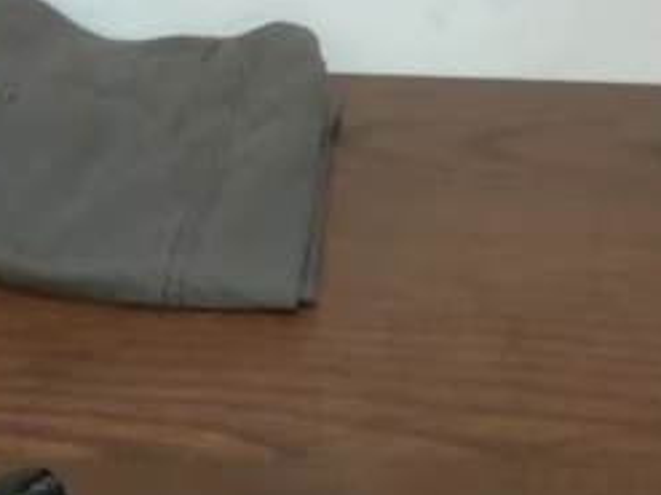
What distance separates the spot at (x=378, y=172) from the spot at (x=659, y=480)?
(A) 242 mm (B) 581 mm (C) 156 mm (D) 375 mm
A
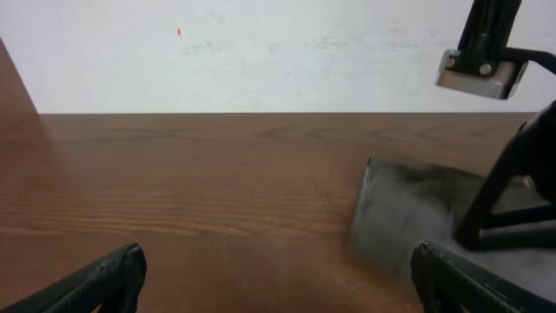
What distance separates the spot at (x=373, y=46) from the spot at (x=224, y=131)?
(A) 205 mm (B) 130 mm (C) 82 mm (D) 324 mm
D
